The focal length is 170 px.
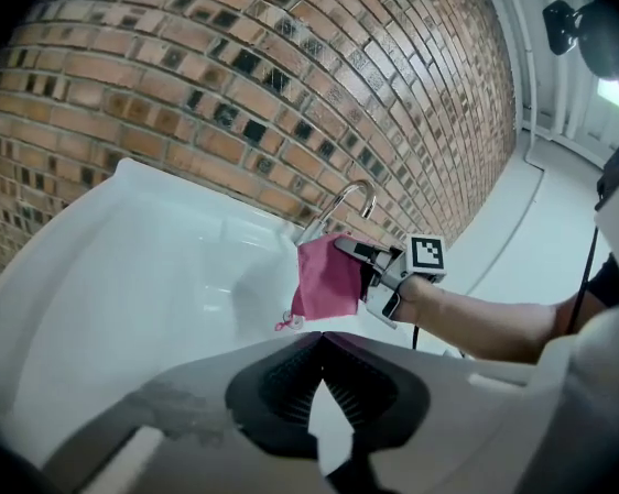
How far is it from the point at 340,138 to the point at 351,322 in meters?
0.583

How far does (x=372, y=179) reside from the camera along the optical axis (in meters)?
0.518

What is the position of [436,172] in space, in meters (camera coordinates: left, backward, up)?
(-0.571, -0.597, 0.340)

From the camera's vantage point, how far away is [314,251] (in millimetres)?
336

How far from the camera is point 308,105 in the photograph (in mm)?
321

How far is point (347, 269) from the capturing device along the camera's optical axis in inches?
12.06

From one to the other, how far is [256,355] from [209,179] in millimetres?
415

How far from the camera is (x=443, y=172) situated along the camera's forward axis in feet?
2.000

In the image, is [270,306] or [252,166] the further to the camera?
[270,306]

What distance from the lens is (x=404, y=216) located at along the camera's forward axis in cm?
69.7

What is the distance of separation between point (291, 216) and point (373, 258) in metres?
0.310

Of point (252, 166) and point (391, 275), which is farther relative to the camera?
point (252, 166)

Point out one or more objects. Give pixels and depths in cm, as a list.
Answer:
- cloth (326, 282): 32.2 cm

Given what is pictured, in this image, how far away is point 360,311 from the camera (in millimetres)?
577

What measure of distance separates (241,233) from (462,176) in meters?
1.115

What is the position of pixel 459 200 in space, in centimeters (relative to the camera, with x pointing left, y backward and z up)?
(-95.7, -81.5, 29.7)

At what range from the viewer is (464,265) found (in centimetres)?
107.7
